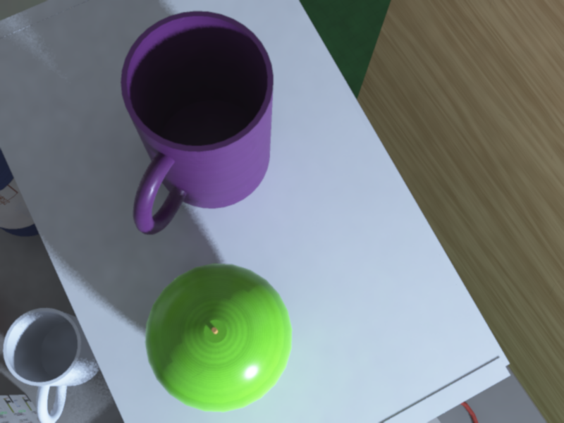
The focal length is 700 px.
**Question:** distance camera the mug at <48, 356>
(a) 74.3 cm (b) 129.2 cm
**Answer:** (a) 74.3 cm

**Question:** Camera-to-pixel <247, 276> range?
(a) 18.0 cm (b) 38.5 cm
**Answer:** (b) 38.5 cm

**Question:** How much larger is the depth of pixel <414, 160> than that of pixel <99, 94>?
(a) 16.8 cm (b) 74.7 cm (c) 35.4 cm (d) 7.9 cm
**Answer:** (b) 74.7 cm

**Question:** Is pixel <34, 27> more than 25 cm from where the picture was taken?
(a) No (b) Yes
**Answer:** (b) Yes

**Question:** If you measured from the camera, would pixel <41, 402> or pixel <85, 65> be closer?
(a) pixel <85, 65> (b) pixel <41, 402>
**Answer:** (a) pixel <85, 65>

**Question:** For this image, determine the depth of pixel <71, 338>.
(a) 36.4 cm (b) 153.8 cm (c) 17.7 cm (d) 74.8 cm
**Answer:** (d) 74.8 cm

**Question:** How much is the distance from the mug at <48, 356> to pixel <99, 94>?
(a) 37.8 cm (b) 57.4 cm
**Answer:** (a) 37.8 cm

